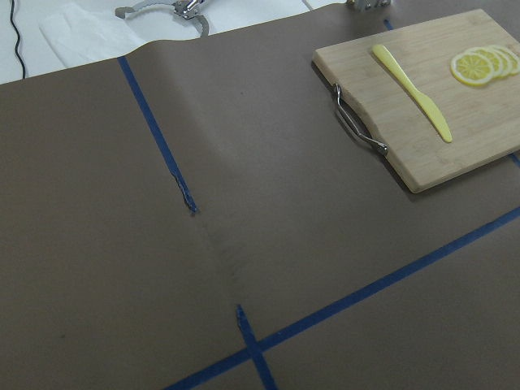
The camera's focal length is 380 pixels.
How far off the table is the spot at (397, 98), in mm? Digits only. 17
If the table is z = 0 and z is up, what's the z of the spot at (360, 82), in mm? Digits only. 16
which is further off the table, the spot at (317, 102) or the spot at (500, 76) spot at (500, 76)
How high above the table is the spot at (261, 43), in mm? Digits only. 0
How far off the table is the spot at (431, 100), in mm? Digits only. 20
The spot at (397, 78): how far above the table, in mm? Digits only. 19
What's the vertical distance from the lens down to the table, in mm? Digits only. 355
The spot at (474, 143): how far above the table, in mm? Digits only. 18
